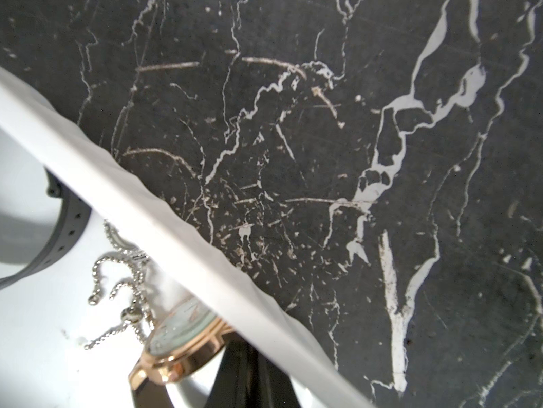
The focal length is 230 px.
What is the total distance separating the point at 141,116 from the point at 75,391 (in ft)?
0.42

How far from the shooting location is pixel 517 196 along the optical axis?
135mm

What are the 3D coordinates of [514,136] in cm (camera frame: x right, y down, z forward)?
(13.0, -3.4, 13.3)

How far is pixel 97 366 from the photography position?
104mm

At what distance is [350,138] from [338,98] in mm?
19

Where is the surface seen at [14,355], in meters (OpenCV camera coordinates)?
(-0.122, 0.067, 0.098)

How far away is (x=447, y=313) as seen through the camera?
0.434 feet

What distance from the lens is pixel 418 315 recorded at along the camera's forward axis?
0.426ft

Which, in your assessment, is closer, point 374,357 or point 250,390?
point 250,390

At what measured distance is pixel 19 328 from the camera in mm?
98

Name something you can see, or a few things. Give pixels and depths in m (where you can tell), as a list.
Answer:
- black watch [69,230]: 0.090 m
- storage box [156,225]
- rose-gold watch [181,339]

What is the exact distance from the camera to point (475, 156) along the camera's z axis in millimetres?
131

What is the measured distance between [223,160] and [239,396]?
8.6cm

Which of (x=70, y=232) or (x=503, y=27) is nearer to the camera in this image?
(x=70, y=232)

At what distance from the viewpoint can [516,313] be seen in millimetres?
138

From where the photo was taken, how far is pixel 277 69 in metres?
0.11

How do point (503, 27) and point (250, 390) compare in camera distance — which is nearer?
point (250, 390)

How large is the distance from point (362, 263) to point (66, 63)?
170mm
